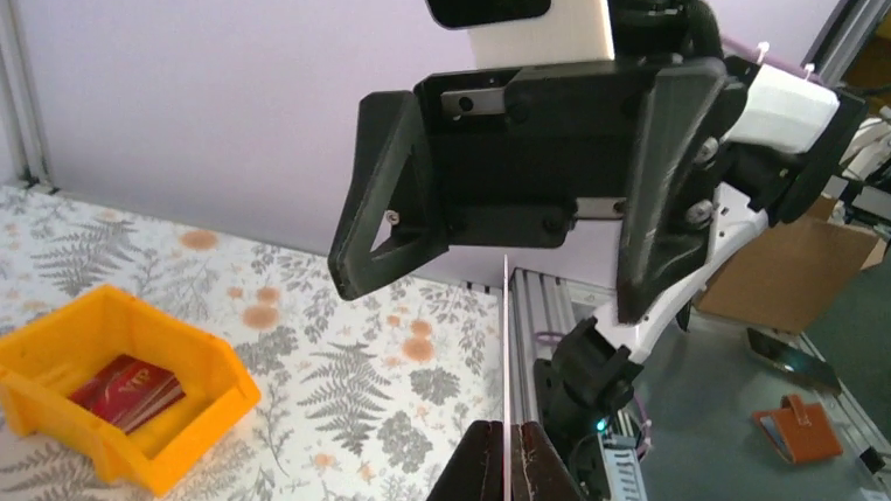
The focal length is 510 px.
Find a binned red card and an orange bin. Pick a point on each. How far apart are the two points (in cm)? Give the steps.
Binned red card: at (123, 390), depth ≈ 46.6 cm
Orange bin: at (188, 437), depth ≈ 42.6 cm
Difference in the image plane ≈ 9.1 cm
Depth difference = 46.6 - 42.6 = 4.0 cm
Total distance = √(difference in the image plane² + depth difference²) = √(9.1² + 4.0²) = 9.9 cm
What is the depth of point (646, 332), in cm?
49.7
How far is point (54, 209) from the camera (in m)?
0.651
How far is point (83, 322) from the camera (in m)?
0.467
